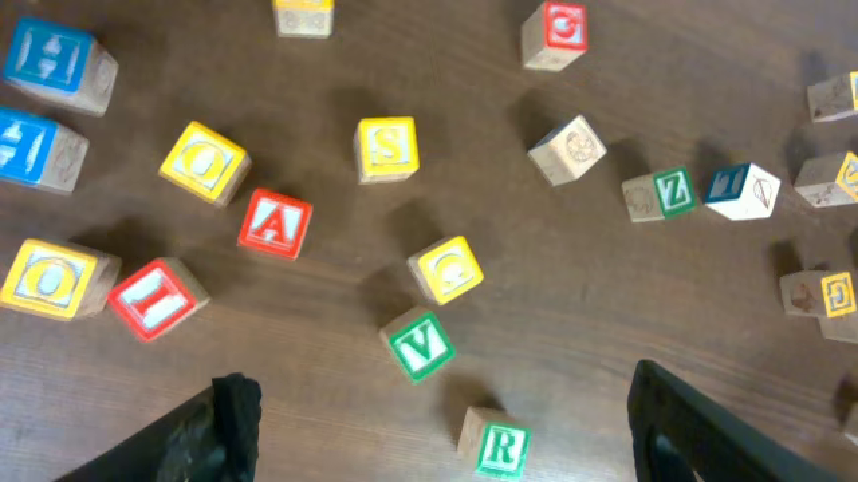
Of the yellow cube at (60, 279) or the yellow-faced cube at (385, 135), which would a right-moving sweep hit last?
[A] the yellow-faced cube
[B] the yellow cube
[A] the yellow-faced cube
Left or right: which direction should I push the yellow cube at (60, 279) to widen its gap from the photo's centre line?
[A] right
[B] left
[B] left
